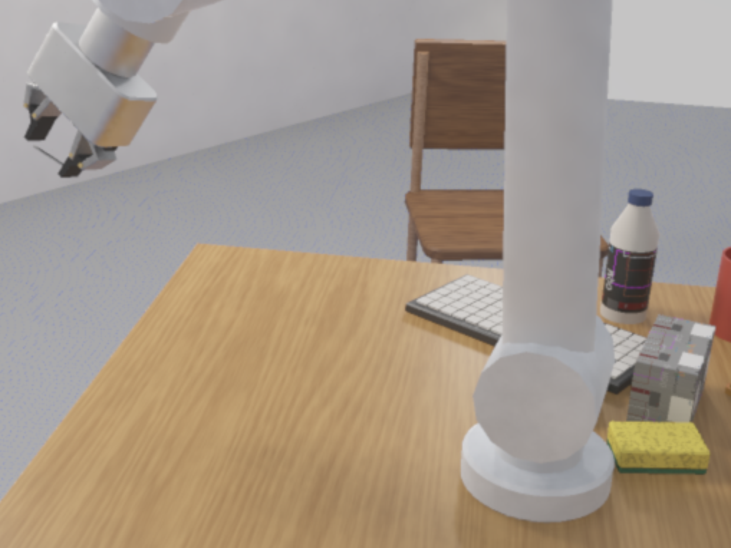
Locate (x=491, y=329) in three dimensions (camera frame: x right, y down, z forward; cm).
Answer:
(15.1, 6.6, 125.8)

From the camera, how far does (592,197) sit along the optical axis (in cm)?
86.1

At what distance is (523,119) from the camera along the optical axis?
2.756 ft

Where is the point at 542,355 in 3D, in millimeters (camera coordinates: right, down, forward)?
(149, 68, 886)

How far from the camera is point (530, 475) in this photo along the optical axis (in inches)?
37.30

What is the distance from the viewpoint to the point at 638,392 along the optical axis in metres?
1.076

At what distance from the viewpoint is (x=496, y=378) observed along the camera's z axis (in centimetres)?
90.9

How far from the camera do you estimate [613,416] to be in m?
1.113

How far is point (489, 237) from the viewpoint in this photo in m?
2.464

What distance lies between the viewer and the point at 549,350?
0.893 m

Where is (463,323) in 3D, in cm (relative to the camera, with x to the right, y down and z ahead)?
(11.8, 6.0, 127.6)

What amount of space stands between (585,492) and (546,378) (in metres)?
0.122

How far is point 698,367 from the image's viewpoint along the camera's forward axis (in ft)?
3.462
